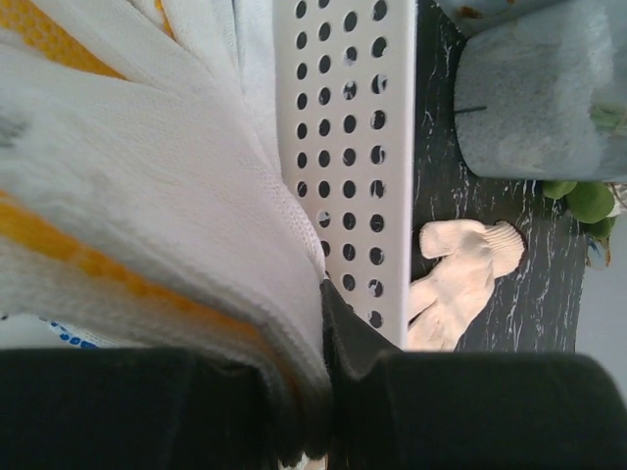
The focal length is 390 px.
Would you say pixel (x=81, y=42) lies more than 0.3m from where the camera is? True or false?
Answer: false
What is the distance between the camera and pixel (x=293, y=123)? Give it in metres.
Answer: 0.198m
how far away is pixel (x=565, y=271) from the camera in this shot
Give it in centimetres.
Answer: 66.9cm
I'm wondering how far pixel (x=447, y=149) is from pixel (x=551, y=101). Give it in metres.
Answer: 0.086m
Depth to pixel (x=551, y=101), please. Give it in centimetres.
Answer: 28.8cm
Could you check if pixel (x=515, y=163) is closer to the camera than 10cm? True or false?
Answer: false
